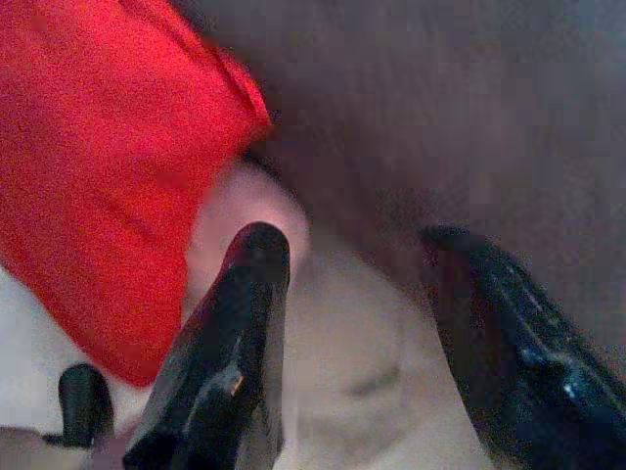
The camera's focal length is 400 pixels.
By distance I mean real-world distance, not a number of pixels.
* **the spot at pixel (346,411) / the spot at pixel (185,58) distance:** 589 mm
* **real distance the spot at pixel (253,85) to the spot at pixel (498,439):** 228 mm
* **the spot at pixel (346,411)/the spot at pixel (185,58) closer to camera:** the spot at pixel (185,58)
